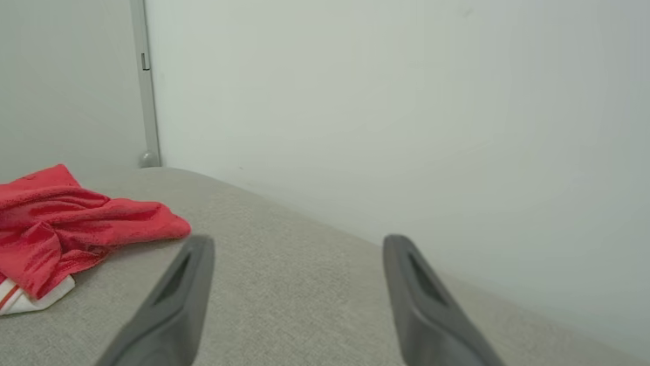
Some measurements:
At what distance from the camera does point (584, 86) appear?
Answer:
~49.7 centimeters
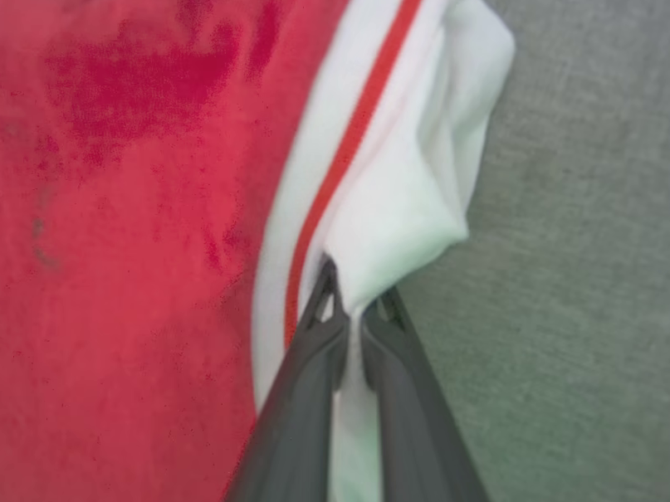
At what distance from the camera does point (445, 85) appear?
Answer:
~9.1 centimeters
